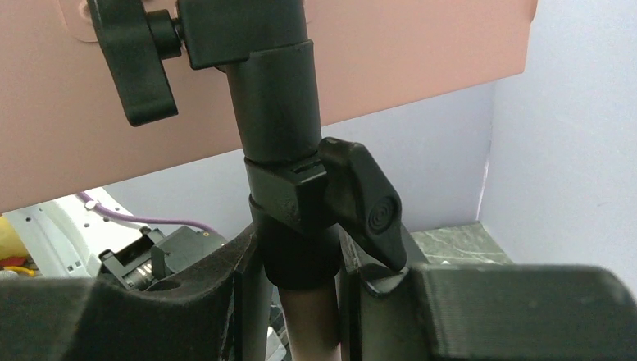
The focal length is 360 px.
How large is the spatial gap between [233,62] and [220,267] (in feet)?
0.161

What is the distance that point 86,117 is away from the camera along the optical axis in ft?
0.406

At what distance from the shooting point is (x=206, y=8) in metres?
0.078

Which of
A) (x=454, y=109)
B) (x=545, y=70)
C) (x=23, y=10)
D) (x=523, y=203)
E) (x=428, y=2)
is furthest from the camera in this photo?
(x=454, y=109)

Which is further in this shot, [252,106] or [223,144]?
[223,144]

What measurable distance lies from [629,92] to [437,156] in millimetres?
387

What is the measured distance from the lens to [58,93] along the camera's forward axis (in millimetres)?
119

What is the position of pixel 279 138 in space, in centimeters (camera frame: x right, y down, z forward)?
(-1.0, -1.1, 9.0)

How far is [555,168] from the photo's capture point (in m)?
0.589

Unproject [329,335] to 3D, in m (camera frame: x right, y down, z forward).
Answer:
(0.003, 0.049, 0.114)

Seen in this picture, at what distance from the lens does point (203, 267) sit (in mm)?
87

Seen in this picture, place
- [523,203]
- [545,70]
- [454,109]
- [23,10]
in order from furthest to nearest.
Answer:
[454,109]
[523,203]
[545,70]
[23,10]

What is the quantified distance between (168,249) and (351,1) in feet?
0.862

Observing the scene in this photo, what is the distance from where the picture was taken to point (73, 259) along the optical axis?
0.482 meters

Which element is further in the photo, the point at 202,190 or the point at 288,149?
the point at 202,190

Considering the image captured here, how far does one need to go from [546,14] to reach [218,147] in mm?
653

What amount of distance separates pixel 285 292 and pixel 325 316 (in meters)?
0.015

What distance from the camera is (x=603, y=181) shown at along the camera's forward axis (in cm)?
49.5

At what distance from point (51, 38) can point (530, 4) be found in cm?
18.6

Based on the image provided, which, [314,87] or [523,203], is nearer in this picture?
[314,87]

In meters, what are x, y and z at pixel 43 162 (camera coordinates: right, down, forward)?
(-0.098, -0.006, 0.125)

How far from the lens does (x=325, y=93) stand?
0.465 ft

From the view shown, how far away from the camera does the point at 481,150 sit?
0.805 m
